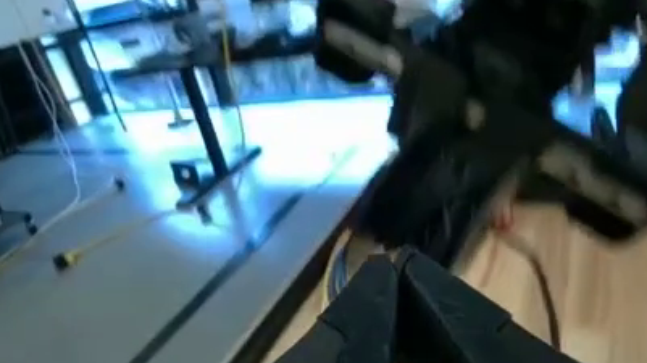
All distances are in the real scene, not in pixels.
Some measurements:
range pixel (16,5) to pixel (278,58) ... 2.6 metres
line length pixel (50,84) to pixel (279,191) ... 2.5 metres
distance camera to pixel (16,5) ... 3.8 metres
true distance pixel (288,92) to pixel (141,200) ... 1.3 metres
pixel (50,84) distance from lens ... 4.3 metres
